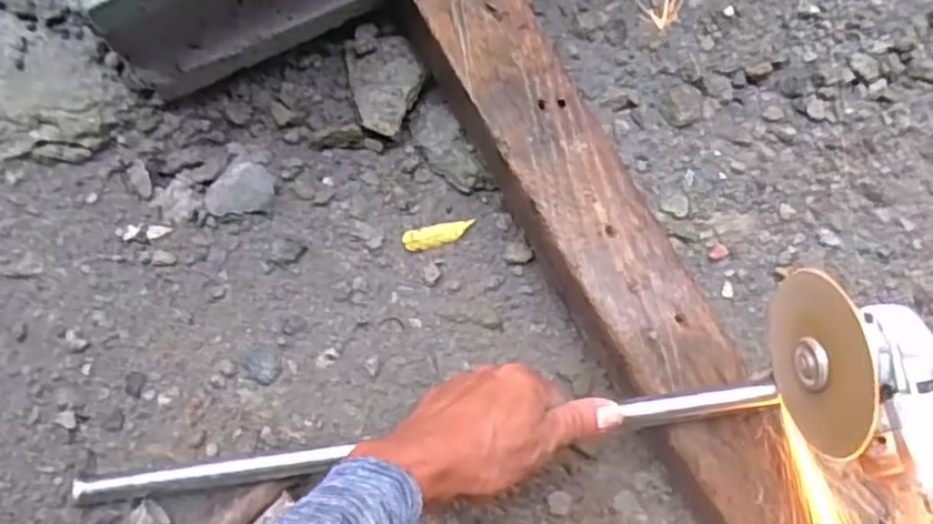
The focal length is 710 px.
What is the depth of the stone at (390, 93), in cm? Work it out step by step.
Opposite edges: (388, 35), (388, 137)
True size ≈ 8.1 cm
Size in pixels = 137 - 35 = 102 px
Depth = focal length × true size / size in pixels = 710 × 8.1 / 102 = 56.4 cm
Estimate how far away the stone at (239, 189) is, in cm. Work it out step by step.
Opposite edges: (204, 193), (275, 192)
True size ≈ 5.3 cm
Size in pixels = √((275 - 204)² + (193 - 192)²) = 71 px
Depth = focal length × true size / size in pixels = 710 × 5.3 / 71 = 53.0 cm
